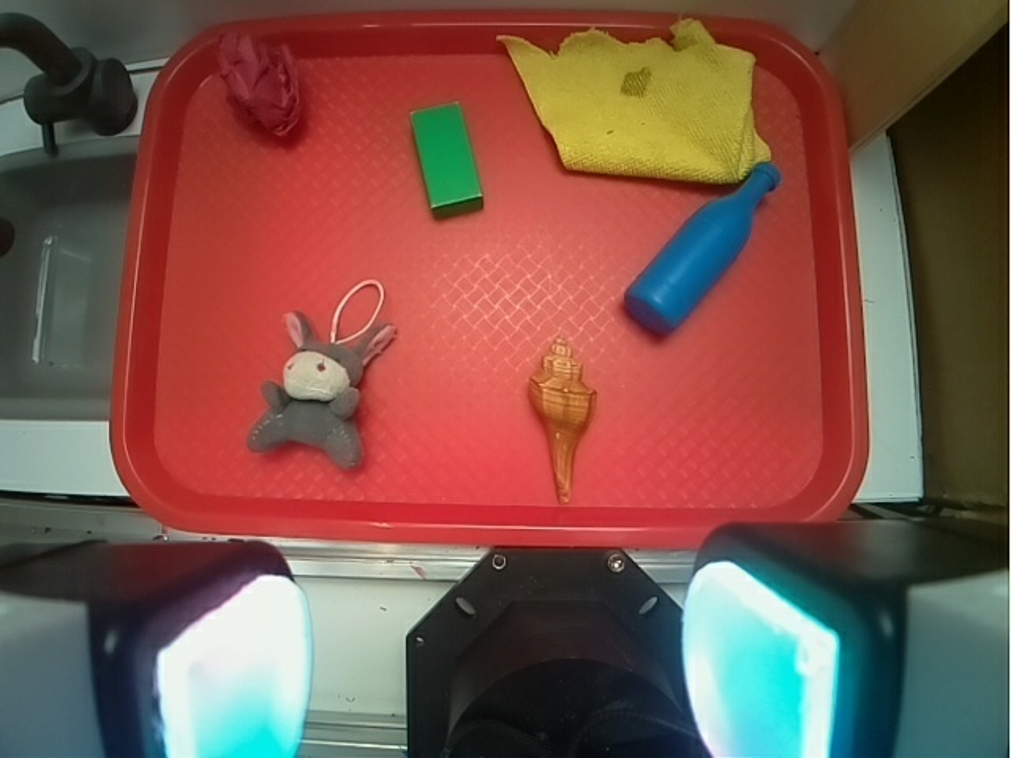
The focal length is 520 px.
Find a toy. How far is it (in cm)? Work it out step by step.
Position in the image: (563, 401)
Edges: (544, 425), (592, 412)
Size in pixels = √((592 − 544)² + (425 − 412)²) = 50 px
Actual size ≈ 2.7 cm
Depth = focal length × actual size ÷ size in pixels = 520 × 2.7 ÷ 50 = 28.1 cm
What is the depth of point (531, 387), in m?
0.29
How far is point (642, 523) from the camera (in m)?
0.28
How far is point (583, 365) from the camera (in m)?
0.30
